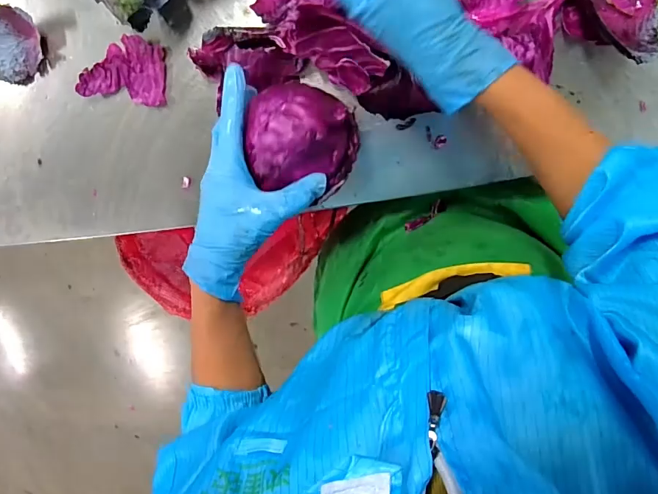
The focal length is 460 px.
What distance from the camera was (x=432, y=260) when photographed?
16.84 inches

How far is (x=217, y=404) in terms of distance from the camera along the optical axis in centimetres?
37.9

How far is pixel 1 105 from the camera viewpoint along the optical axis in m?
0.49

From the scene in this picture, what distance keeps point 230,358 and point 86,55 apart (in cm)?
39.7

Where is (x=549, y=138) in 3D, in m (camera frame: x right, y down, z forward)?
(0.159, -0.069, 0.288)

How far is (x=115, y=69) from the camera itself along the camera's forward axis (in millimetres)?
450

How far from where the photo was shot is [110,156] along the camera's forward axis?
0.49 metres

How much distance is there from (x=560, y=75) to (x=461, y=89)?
0.20 m

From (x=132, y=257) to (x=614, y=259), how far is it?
68.9 cm

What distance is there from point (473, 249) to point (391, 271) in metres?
0.08

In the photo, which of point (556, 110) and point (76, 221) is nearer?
point (556, 110)

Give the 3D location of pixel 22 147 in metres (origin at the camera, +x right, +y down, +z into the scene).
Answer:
(-0.420, -0.122, 0.510)

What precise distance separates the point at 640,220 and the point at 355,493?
23.3 cm

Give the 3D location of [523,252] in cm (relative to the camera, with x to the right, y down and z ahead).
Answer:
(19.1, 1.2, 41.8)

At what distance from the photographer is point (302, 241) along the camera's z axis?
65.6cm

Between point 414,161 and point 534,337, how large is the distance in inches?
10.41

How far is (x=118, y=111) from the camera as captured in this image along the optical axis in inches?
18.73

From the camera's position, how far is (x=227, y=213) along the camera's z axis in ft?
1.17

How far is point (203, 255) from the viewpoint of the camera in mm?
357
